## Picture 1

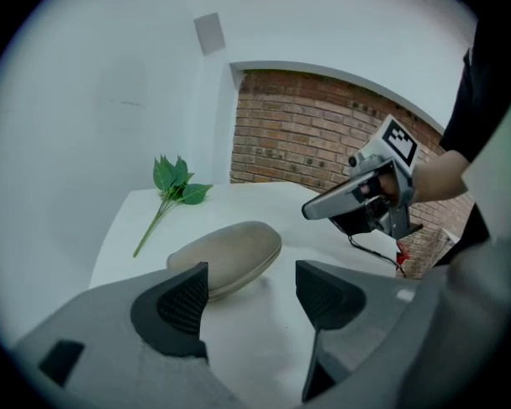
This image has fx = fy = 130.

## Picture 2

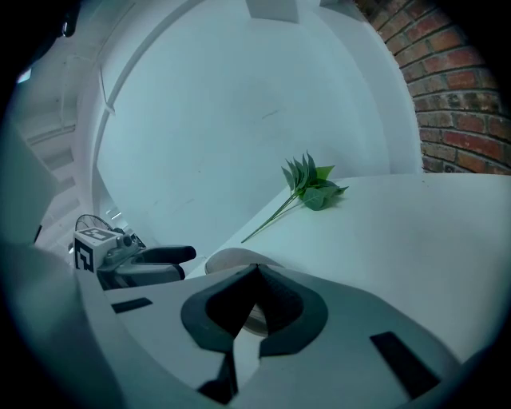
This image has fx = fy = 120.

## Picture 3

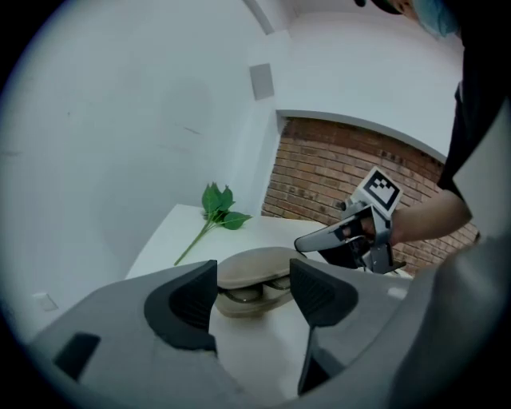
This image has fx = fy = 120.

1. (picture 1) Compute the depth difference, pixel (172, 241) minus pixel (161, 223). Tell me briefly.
About -1.4in.
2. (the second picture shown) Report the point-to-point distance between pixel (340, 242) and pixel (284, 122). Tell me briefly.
Somewhere around 20.0in.
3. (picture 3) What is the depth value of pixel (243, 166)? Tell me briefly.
Its depth is about 29.7in.
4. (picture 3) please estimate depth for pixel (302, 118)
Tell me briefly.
It's 29.6in away.
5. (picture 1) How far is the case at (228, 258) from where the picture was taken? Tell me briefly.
5.0in or so.
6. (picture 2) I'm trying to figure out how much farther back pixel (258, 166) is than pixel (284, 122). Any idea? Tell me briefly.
Depth difference is 4.3in.
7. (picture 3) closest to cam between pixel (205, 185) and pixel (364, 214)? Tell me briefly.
Closer: pixel (364, 214)
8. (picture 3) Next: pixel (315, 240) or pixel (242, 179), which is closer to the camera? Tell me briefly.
Pretty sure it's pixel (315, 240).
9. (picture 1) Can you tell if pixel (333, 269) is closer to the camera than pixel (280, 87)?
yep
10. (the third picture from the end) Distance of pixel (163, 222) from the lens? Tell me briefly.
Depth: 9.3in.
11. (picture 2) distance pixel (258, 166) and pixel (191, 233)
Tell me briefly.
That's roughly 29.4in.
